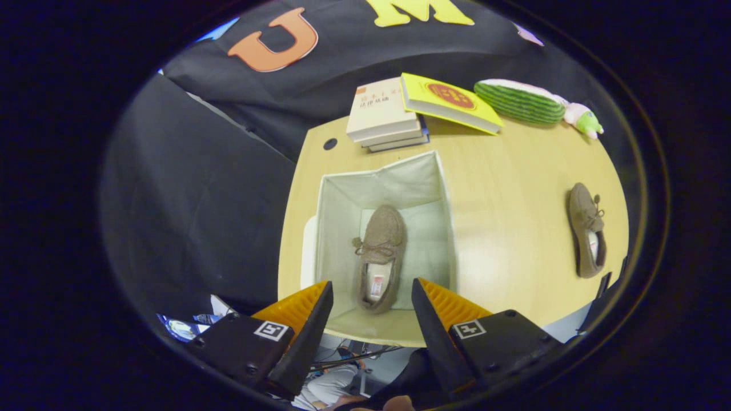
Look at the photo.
**How much distance separates the camera from the surface at column 396, row 260 in millimetres? Just the number.**
338

**In three-dimensional space, how far apart are the surface at column 448, row 156 and the surface at column 309, row 246 in millimetres? Just the number.**
443

**Estimate how far from the lens the surface at column 448, row 156 is. Answer in millimetres. Just the number.**
412

**Guess how far the surface at column 358, row 261 is from the lens. Answer in millimetres. Just the number.**
361

**The surface at column 309, row 246 — depth in millimetres? Just the number.**
459

**Estimate how far from the lens the surface at column 316, row 85 is. Answer in millimetres. Just the number.**
505

**Does the surface at column 276, row 97 lie beyond 1000 millimetres of the camera?**
No.

**Looking at this photo, what's the depth of the surface at column 373, row 190 in millimetres? Just the number.**
324

